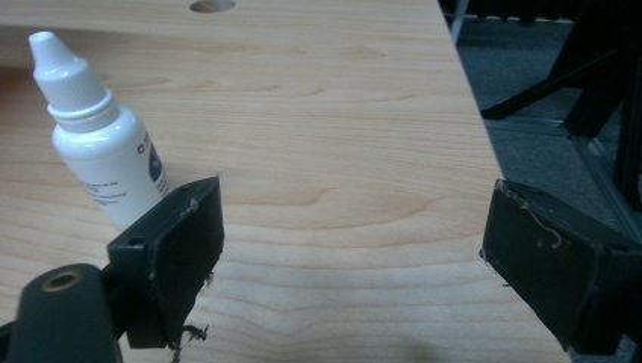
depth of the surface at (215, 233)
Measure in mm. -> 91 mm
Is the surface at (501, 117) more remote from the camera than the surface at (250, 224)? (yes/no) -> yes
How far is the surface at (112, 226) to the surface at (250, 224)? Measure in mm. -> 64 mm
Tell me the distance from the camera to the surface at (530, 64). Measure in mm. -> 1241 mm
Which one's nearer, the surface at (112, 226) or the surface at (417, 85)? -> the surface at (112, 226)
